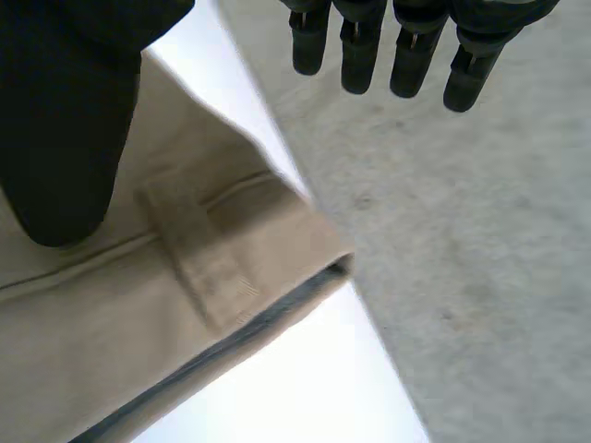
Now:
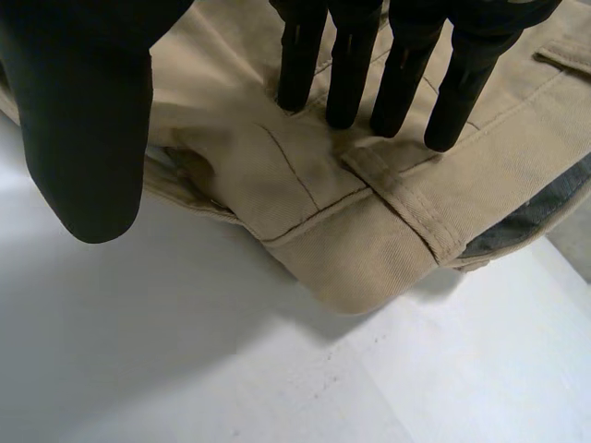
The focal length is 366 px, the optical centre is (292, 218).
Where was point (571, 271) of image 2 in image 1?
[366, 329]
